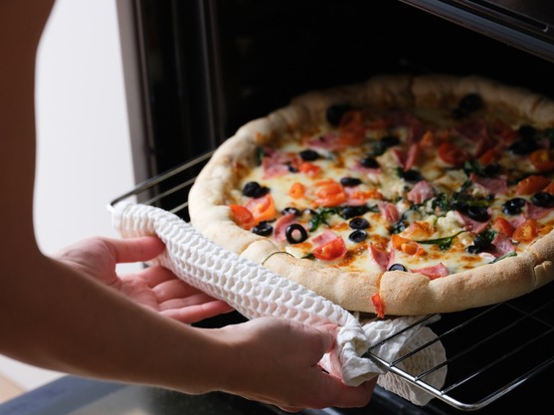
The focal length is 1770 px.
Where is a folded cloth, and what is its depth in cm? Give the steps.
Position in the image: (285, 304)
Opposite edges: (112, 211), (441, 384)
Apparent size = sqrt((441 - 112)**2 + (384 - 211)**2) = 372 px
Actual size ~ 25.8 cm
Distance from the camera = focal length * actual size / apparent size = 1770 * 25.8 / 372 = 122.8 cm
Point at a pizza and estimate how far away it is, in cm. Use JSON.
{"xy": [413, 191], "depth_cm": 139.5}
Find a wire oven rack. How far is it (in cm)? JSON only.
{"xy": [474, 331], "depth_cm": 139.6}
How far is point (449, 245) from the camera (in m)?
1.320
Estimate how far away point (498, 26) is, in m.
1.129
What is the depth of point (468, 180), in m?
1.409
